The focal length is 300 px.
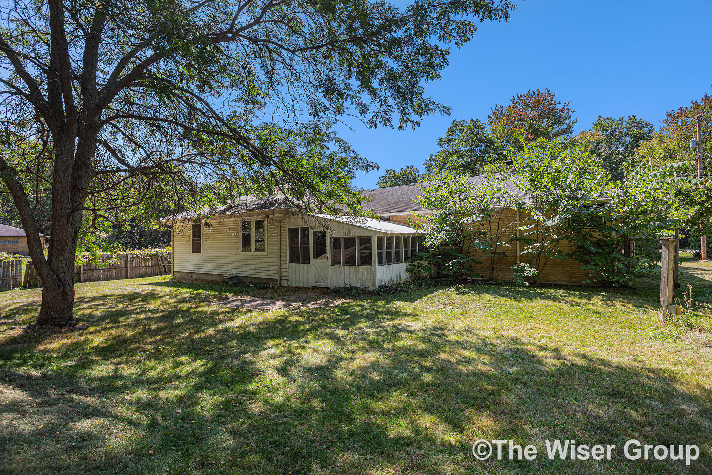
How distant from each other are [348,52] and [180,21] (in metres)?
3.10

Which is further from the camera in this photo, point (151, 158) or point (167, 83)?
point (151, 158)

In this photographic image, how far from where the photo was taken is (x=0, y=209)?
9.71 meters

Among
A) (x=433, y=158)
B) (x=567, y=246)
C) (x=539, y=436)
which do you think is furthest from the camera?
(x=433, y=158)

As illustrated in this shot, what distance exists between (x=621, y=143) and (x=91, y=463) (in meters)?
45.5

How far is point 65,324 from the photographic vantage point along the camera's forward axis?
612 centimetres

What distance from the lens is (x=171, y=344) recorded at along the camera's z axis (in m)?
5.20

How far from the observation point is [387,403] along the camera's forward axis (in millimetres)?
3094

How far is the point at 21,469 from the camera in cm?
183

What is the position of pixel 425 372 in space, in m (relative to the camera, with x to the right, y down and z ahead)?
(0.90, 1.75, 3.86)

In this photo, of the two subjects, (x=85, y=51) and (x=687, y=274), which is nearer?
(x=85, y=51)

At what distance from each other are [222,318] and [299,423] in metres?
5.08

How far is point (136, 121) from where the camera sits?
700cm

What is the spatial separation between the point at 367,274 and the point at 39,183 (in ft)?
29.8

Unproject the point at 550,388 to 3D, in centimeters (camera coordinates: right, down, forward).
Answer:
(222, 172, 339)

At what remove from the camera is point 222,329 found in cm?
614

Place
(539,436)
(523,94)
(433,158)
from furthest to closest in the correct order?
(433,158) → (523,94) → (539,436)

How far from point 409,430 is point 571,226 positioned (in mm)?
9596

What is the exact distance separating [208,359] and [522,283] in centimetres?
1023

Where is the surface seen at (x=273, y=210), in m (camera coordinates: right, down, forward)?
(-3.00, -0.99, 10.86)

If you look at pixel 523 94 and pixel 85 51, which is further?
pixel 523 94

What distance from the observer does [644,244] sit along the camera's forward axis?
9.01 m

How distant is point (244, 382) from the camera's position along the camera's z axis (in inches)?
144
